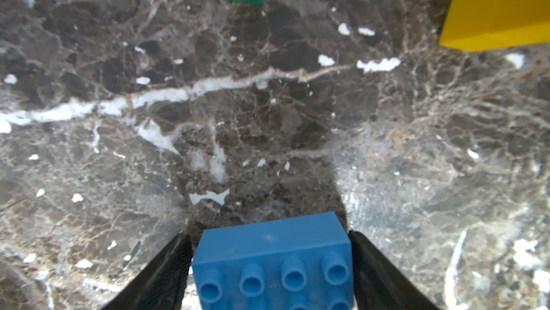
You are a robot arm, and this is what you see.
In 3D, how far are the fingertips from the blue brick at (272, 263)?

approximately 0.7 in

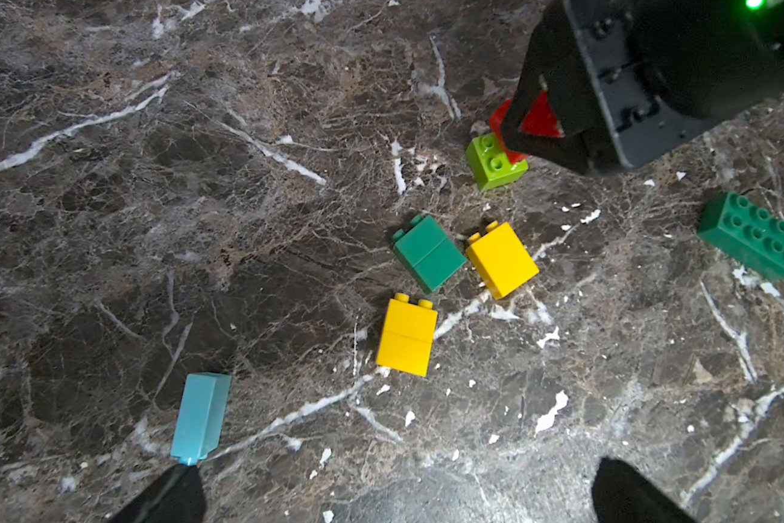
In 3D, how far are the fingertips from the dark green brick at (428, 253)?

approximately 7.0 in

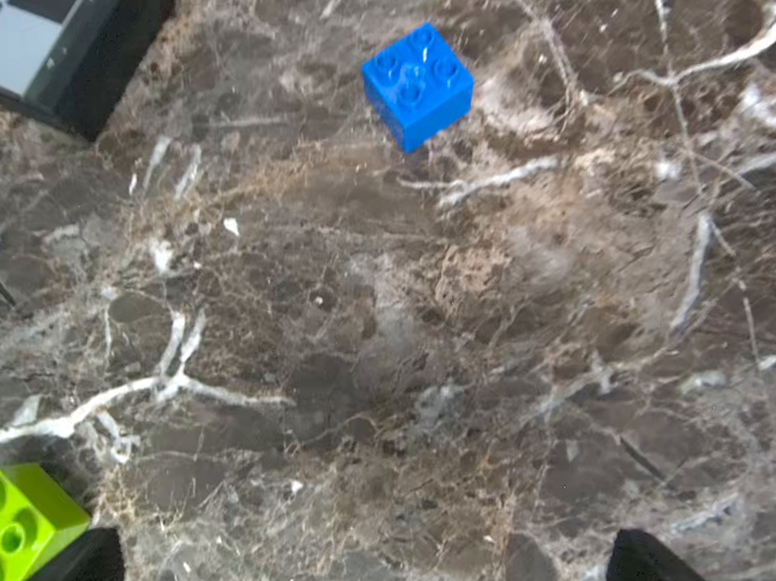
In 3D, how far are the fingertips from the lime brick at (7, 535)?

approximately 5.3 in

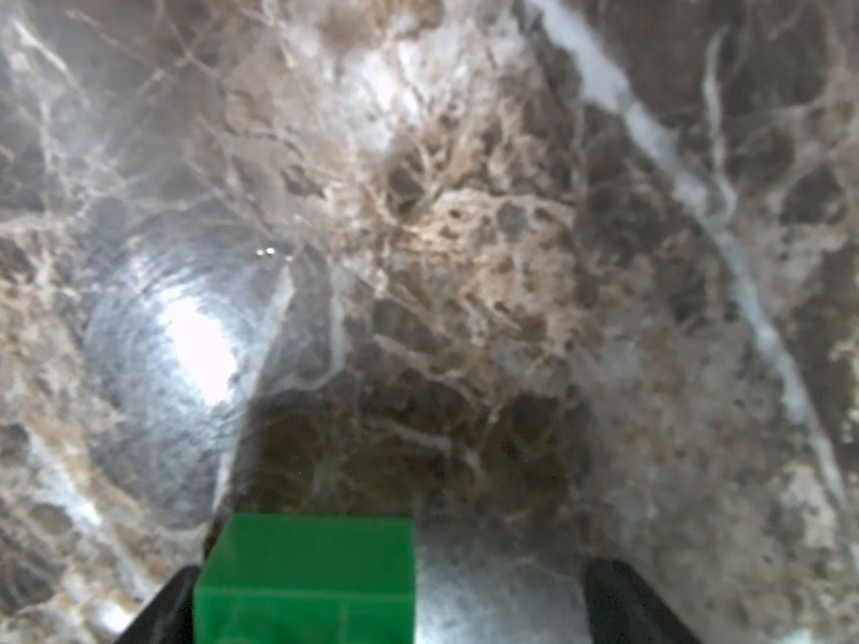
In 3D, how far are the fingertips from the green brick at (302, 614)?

approximately 1.0 in

